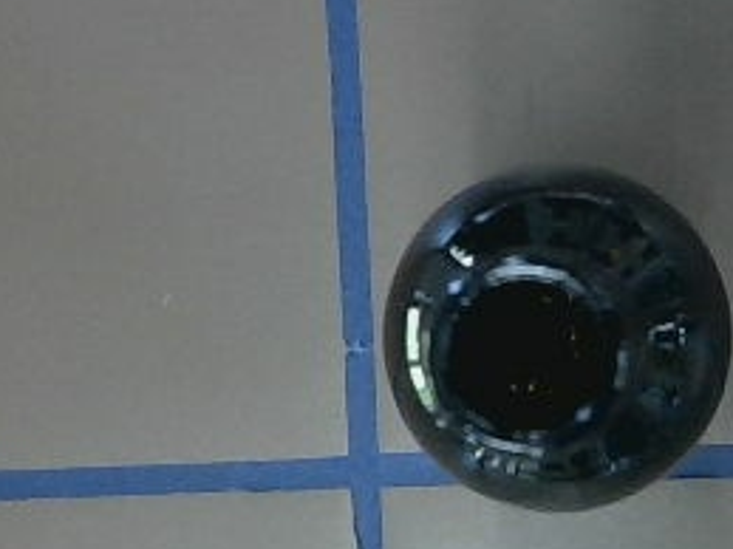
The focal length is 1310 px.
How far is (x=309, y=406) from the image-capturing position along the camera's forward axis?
0.42 m

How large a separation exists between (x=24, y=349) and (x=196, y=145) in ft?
0.28

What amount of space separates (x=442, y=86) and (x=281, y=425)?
0.393ft

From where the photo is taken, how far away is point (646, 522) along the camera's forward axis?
40.2 centimetres

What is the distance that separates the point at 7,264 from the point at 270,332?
8.9cm

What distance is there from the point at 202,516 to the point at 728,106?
0.21 meters

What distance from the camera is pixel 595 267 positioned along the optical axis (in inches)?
11.18

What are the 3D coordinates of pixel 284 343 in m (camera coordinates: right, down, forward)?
(-0.026, 0.022, 0.422)

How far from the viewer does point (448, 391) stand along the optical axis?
299mm

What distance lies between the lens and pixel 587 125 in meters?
0.41

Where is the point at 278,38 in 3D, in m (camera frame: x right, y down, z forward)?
(-0.028, -0.075, 0.424)

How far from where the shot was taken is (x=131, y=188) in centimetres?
43.1

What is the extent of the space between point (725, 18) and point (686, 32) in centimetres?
1.3

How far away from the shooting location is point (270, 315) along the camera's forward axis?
16.66 inches

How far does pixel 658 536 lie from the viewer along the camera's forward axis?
1.315ft

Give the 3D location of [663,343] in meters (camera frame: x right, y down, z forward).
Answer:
(0.066, 0.015, 0.286)

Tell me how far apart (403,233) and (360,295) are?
0.02 meters

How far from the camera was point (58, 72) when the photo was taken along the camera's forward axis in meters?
0.44
